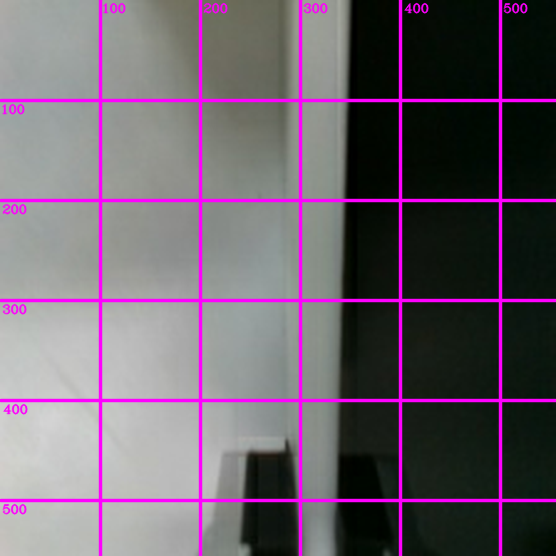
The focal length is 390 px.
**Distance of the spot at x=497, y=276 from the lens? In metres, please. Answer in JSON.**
{"answer_m": 0.099}

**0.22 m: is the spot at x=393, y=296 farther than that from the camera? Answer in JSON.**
{"answer": false}

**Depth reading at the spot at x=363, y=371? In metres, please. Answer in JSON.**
{"answer_m": 0.103}

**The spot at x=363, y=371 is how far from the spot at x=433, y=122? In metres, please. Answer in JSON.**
{"answer_m": 0.038}

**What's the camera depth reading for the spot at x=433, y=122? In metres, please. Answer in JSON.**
{"answer_m": 0.090}

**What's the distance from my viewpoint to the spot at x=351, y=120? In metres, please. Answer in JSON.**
{"answer_m": 0.094}

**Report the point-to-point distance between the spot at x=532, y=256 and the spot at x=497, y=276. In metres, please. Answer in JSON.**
{"answer_m": 0.009}

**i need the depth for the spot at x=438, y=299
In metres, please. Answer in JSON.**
{"answer_m": 0.099}

